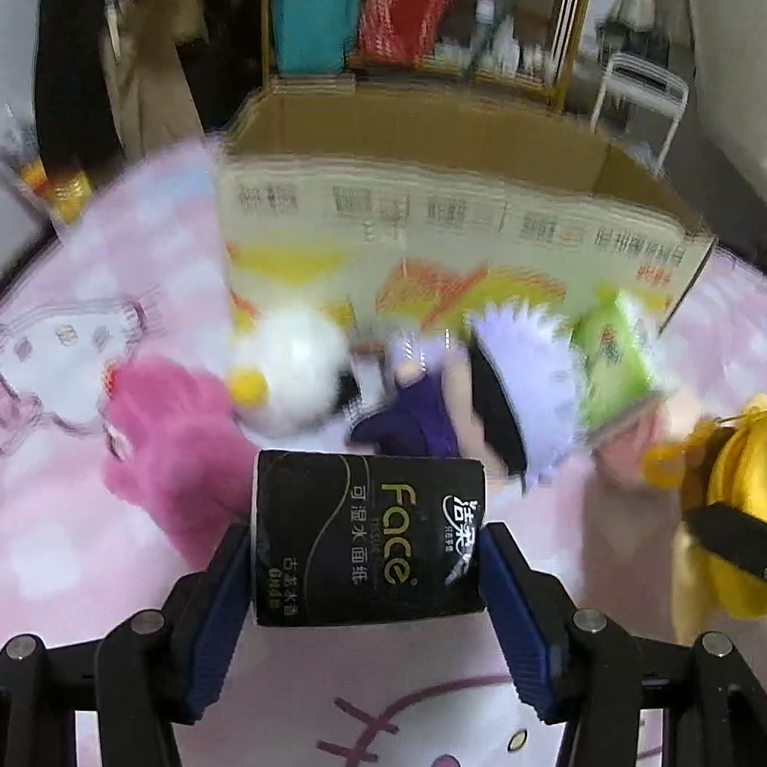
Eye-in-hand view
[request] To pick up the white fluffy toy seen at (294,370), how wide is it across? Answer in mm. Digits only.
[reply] 58
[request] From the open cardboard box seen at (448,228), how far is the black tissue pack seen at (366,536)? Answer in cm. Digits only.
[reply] 13.4
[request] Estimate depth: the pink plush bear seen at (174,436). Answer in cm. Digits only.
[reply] 17.7
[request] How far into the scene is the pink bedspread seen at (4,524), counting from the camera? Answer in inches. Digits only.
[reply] 7.2
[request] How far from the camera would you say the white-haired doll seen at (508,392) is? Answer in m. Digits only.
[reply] 0.191
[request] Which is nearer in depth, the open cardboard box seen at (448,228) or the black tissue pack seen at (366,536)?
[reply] black tissue pack
